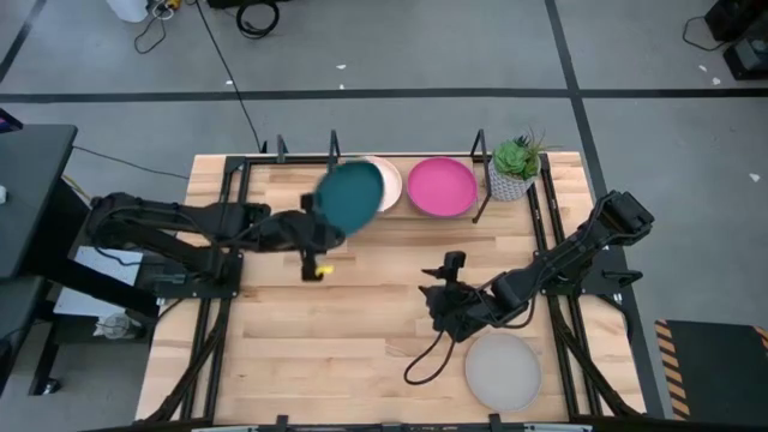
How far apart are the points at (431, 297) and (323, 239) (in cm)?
25.6
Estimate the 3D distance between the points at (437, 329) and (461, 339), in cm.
13.1
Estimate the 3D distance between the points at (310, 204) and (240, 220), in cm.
15.2
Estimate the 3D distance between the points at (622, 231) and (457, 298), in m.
0.330
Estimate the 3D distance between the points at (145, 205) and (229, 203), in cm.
14.1
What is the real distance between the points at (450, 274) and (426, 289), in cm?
9.4
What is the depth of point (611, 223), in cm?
70.2
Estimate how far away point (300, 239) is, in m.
0.649
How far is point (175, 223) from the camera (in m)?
0.650
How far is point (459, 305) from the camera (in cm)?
80.4
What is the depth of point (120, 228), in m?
0.672
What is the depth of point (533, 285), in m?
0.700
